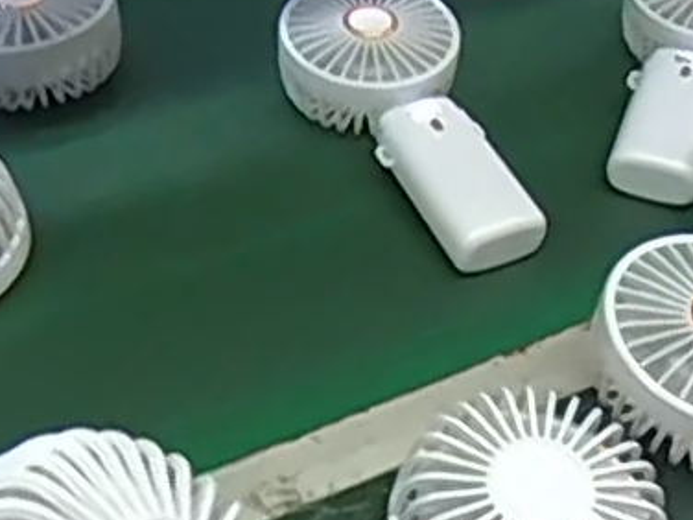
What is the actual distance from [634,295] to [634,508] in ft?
0.286

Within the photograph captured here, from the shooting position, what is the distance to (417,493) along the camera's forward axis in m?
0.374

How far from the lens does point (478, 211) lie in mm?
515

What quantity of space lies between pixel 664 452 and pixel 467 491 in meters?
0.094

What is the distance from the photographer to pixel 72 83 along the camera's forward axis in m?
0.583

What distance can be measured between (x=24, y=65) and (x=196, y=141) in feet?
0.287

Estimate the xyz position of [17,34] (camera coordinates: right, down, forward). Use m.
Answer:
(-0.155, -0.107, 0.566)

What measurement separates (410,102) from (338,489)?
20.6 cm

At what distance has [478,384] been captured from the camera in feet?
1.524

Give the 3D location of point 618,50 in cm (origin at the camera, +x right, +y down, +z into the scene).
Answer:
(14.8, -11.4, 63.1)

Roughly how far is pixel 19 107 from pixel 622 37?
31.7 centimetres

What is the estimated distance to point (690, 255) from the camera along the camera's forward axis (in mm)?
442

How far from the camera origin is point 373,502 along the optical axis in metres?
0.414

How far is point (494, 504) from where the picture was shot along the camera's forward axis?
0.365 metres

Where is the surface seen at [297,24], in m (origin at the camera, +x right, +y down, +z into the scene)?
(-0.024, -0.114, 0.573)

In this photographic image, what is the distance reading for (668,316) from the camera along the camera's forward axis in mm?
419

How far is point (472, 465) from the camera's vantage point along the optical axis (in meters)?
0.375

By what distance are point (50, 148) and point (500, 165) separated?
0.718 feet
